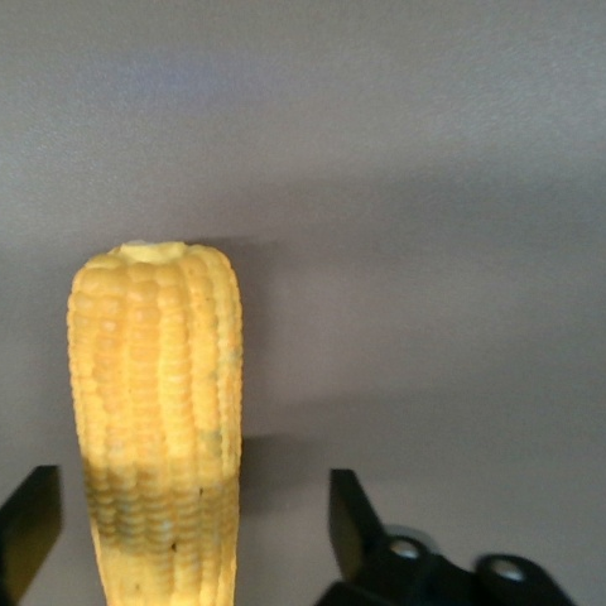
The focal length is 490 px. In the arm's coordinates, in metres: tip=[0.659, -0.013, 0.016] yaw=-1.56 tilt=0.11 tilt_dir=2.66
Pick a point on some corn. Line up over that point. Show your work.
Corn: pixel (154, 308)
Going straight down, the gripper lands at: (199, 482)
Gap right in the image ≈ -0.006 m
Gap up in the image ≈ 0.066 m
Image right, in the arm's axes = (cos(yaw), sin(yaw)) = (cos(-1.56), sin(-1.56)) = (0.011, -1.000)
Image up, in the arm's axes = (-sin(yaw), cos(yaw)) = (1.000, 0.011)
Move = gap right × image right + gap up × image up = -0.006 × (0.011, -1.000) + 0.066 × (1.000, 0.011) = (0.066, 0.007) m
Target = tip + move = (0.659, -0.013) + (0.066, 0.007) = (0.725, -0.006) m
Length of the move = √(0.066² + 0.007²) = 0.066 m
Lined up before moving (within 0.02 m)? 0.066 ≥ 0.02, so no
